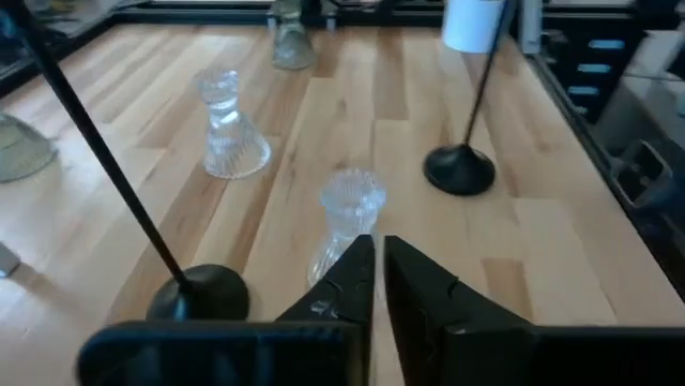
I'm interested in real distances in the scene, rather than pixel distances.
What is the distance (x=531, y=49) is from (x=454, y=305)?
613 mm

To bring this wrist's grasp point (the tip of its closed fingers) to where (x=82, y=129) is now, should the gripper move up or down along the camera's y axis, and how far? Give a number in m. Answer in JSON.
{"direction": "up", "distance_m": 0.046}

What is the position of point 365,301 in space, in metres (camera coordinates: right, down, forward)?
(0.004, 0.020, 0.065)

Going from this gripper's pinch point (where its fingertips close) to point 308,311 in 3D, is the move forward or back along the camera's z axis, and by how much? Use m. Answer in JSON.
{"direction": "back", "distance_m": 0.048}

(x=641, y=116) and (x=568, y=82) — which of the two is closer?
(x=568, y=82)

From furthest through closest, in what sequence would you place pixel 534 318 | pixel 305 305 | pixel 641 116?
1. pixel 641 116
2. pixel 534 318
3. pixel 305 305

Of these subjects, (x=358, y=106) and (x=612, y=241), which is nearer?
(x=612, y=241)

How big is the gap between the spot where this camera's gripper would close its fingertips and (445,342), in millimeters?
54

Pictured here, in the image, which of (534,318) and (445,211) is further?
(445,211)

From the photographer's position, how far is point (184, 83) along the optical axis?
0.50 m

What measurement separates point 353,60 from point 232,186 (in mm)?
310

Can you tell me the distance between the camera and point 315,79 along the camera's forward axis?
49.6 centimetres

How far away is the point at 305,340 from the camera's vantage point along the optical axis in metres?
0.04

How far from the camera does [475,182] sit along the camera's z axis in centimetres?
32.6

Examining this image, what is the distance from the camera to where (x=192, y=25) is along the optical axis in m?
0.66

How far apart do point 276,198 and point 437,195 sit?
152 mm

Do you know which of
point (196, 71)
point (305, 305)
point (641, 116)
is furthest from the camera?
point (641, 116)

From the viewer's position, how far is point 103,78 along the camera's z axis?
0.51m

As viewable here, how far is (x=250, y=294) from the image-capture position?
258mm

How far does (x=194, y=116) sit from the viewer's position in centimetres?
43.4

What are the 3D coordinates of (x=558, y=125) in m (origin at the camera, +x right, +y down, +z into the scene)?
(0.253, -0.083, 0.407)

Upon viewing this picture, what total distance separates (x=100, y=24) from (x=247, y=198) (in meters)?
0.58

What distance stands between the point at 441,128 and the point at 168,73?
1.350ft

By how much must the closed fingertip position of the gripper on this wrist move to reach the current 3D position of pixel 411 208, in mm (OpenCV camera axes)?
(51, -8, 207)

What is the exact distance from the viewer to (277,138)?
0.40 m

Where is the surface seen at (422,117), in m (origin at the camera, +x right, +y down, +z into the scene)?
(0.095, -0.096, 0.423)

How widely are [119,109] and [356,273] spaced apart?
49.5cm
